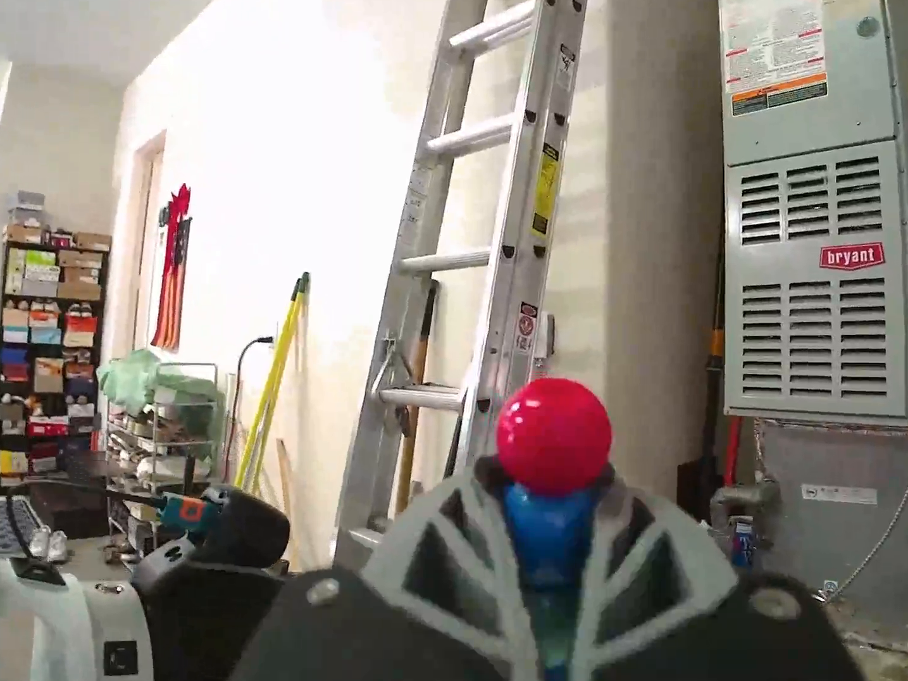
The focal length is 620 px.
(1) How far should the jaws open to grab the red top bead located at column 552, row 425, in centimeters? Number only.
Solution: 2
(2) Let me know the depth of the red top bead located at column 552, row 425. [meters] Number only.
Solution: 0.10
